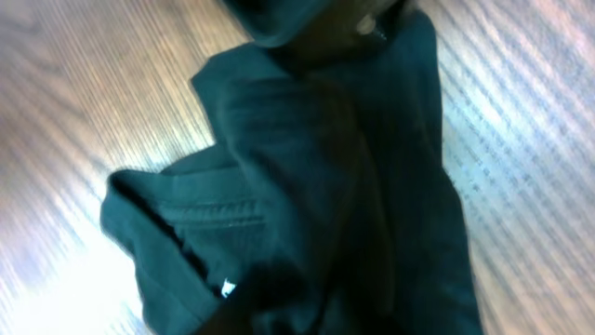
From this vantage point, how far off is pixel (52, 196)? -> Its depth is about 20.5 cm.
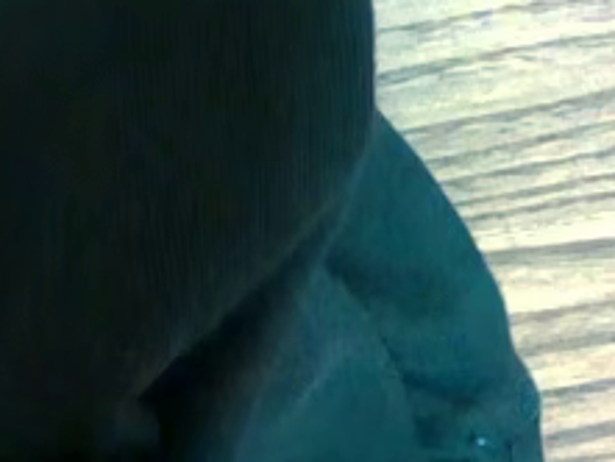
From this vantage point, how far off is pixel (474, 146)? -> Its depth is about 16.3 cm.
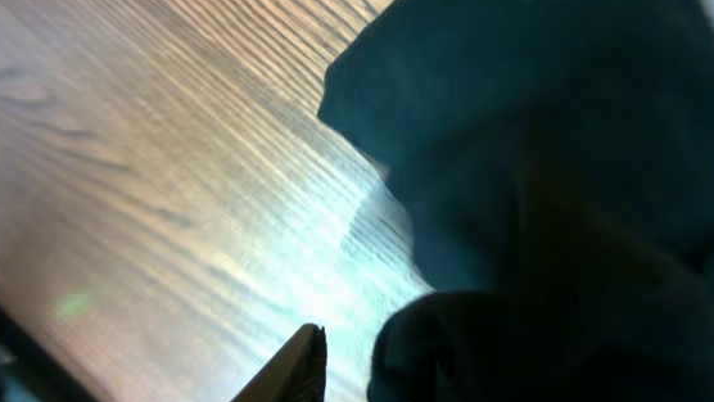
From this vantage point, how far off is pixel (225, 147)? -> Its depth is about 20.5 cm.
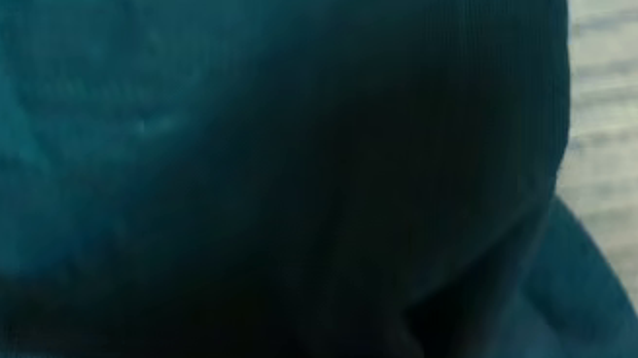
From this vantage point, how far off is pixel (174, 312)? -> Its depth is about 15.6 cm.
